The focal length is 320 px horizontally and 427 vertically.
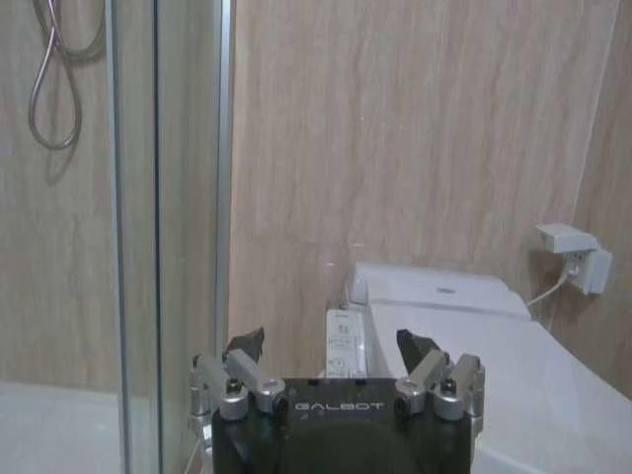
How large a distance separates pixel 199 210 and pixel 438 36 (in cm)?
76.2

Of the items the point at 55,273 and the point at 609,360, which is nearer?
the point at 609,360

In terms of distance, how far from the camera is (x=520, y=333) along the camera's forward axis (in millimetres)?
671

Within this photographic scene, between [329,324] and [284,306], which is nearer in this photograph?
[329,324]

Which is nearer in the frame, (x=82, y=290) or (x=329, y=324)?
(x=329, y=324)

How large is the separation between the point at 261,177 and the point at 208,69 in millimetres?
262

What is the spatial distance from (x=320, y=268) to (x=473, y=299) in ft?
1.486

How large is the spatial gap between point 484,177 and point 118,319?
997 mm

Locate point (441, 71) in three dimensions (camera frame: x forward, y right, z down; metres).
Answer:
(0.936, 0.360, -0.376)

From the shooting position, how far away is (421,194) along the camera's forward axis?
100.1 centimetres

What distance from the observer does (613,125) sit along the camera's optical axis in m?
0.893

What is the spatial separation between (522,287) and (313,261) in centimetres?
69.4

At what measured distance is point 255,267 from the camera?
1.022 metres

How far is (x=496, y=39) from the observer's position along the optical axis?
917mm

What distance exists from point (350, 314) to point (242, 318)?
16.10 inches

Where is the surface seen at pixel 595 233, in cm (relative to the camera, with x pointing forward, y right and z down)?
(92.9, 80.7, -2.2)

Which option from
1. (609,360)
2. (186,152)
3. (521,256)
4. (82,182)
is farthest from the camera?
(521,256)

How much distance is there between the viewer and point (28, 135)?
3.088 feet

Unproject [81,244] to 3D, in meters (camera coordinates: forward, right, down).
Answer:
(0.994, -0.733, 0.002)

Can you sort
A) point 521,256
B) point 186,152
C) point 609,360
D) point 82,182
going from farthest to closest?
point 521,256
point 82,182
point 609,360
point 186,152

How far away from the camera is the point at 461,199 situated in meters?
1.006

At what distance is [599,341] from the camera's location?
0.901 metres

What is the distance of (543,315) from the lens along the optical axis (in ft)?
3.500
